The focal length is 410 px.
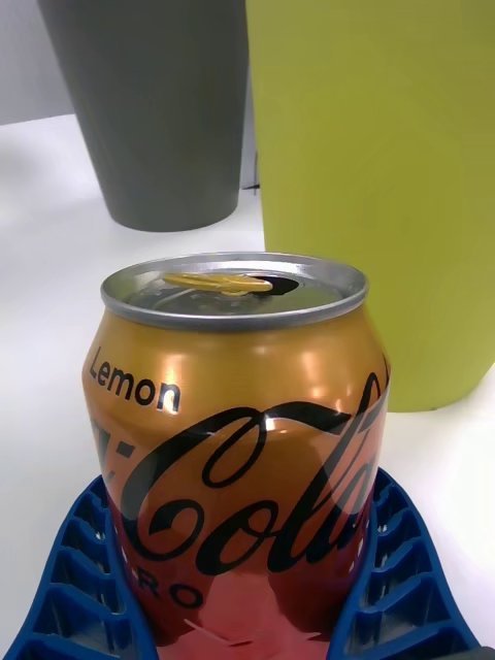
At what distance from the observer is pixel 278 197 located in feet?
0.680

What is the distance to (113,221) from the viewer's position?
0.478 m

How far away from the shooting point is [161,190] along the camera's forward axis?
1.366 feet

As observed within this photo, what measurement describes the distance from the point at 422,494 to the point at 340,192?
0.160m

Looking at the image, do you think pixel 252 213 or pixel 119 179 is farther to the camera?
pixel 252 213

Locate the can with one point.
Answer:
[236,433]

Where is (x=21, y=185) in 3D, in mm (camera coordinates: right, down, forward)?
(-317, -212, 573)

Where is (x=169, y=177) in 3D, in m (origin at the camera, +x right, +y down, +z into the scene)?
(-0.074, -0.157, 0.408)

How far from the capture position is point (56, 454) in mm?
235

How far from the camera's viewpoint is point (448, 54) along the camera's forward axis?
0.398ft

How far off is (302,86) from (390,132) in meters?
0.040

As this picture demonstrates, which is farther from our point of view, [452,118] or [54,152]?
[54,152]

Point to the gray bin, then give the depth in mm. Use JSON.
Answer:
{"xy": [155, 103], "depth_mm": 356}

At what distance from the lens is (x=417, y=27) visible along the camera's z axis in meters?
0.120

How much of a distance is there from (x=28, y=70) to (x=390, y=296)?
959 mm

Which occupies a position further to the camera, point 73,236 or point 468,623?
point 73,236

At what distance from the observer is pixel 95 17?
1.016 ft

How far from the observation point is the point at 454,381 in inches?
9.34

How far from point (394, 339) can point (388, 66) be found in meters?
0.126

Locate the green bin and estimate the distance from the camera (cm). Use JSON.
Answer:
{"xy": [382, 185], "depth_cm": 16.0}
